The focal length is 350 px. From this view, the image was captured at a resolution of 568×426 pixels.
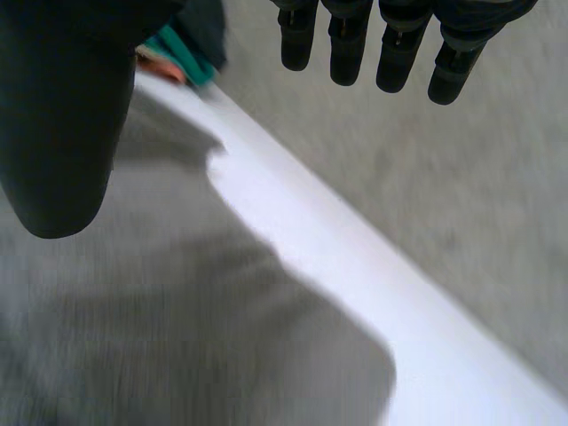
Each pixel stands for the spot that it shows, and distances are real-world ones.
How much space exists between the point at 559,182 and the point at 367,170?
0.291 m

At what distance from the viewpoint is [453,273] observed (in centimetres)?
59.1

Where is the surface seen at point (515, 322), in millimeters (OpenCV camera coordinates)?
(371, 178, 548)

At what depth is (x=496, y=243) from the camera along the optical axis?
0.556m

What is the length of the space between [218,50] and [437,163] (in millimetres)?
446

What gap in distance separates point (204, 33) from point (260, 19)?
0.219 metres

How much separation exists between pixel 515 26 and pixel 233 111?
482mm

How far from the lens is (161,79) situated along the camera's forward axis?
580 mm

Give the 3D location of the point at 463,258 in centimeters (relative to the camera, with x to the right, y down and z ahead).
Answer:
(30.6, 8.1, 58.3)

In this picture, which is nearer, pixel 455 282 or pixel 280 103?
pixel 455 282

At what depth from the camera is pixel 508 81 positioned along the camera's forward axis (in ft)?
1.762

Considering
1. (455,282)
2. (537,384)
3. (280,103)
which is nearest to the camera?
(537,384)

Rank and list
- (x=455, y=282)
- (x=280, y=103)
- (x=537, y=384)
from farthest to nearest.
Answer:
(x=280, y=103) → (x=455, y=282) → (x=537, y=384)

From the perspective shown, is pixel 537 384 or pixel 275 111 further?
pixel 275 111

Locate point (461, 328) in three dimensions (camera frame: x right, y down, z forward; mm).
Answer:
(236, 155, 453)

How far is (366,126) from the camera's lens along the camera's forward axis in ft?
2.160

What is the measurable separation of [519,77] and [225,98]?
52.8 cm

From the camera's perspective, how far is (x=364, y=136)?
663 mm

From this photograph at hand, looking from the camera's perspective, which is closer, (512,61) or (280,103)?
(512,61)

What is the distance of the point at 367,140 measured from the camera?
659mm

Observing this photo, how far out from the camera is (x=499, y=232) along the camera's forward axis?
554 millimetres

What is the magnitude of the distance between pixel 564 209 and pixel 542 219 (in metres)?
0.030

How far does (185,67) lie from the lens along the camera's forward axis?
61.3cm
